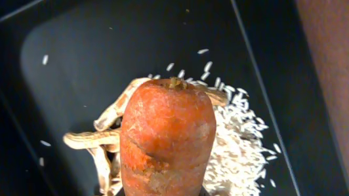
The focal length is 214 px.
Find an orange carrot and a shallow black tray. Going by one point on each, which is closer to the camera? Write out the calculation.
Orange carrot: at (165, 157), depth ≈ 6.4 cm
Shallow black tray: at (33, 86), depth ≈ 14.5 cm
Comparison: 6.4 < 14.5
Closer: orange carrot
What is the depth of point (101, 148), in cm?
14.5
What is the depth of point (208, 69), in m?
0.142
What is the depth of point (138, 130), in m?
0.065
